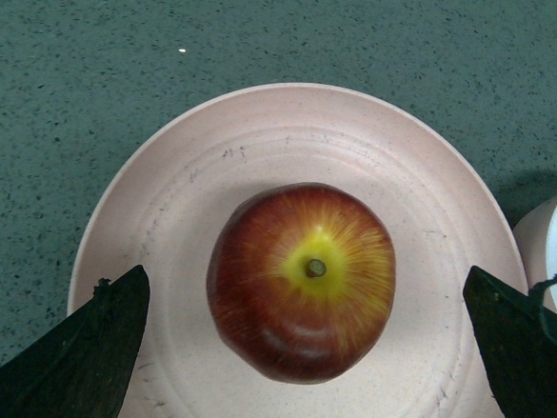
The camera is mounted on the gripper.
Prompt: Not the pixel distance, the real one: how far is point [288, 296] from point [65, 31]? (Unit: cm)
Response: 21.7 cm.

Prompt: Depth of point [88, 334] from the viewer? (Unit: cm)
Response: 7.2 cm.

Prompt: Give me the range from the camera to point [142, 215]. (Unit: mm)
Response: 189 mm.

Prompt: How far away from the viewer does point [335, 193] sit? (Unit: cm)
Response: 15.0 cm.

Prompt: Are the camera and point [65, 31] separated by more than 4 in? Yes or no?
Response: Yes.

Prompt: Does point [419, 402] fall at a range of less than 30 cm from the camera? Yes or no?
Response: Yes.

